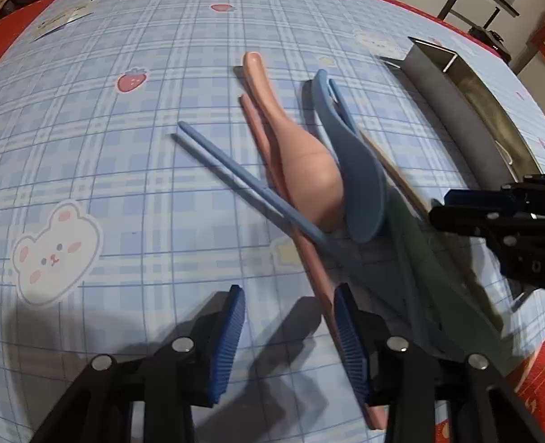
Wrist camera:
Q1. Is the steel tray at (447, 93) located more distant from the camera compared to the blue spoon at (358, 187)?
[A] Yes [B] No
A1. A

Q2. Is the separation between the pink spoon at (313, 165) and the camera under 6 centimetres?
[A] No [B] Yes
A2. A

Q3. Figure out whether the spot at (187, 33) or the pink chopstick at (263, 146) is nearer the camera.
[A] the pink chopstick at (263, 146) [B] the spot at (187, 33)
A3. A

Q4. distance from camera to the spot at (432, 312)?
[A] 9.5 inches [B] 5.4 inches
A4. B

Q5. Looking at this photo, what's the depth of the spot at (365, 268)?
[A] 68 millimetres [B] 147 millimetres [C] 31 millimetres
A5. B

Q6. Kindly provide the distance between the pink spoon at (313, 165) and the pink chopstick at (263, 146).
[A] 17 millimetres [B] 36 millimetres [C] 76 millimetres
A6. B

